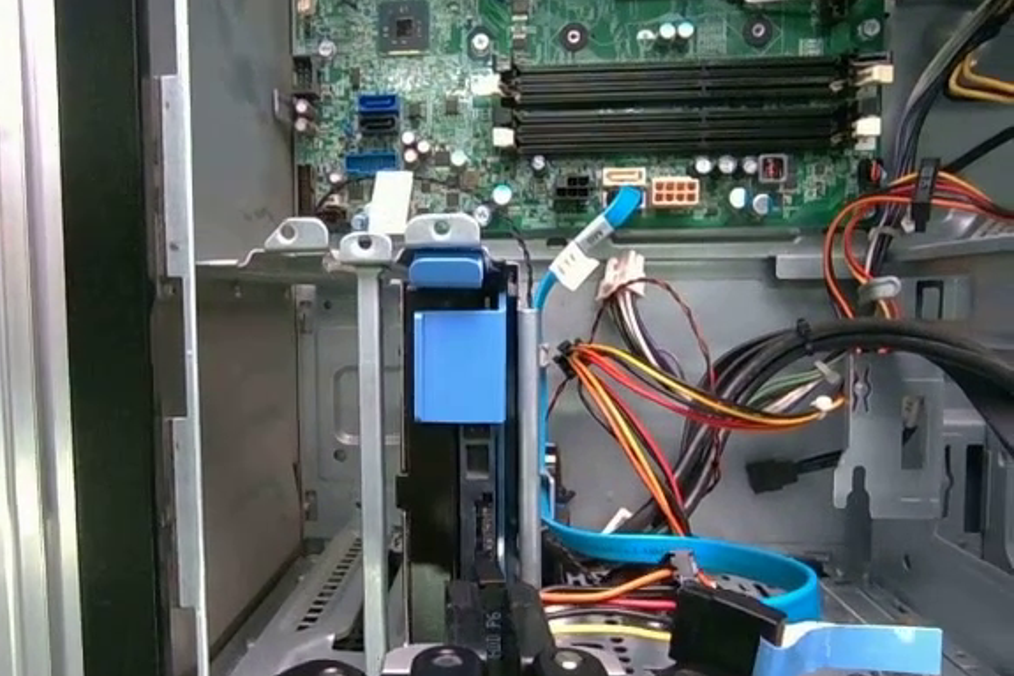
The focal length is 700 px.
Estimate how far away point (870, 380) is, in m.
0.250
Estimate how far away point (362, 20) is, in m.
0.299
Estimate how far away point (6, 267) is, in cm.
33.7
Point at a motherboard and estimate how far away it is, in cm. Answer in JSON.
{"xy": [529, 60], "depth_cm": 29.3}
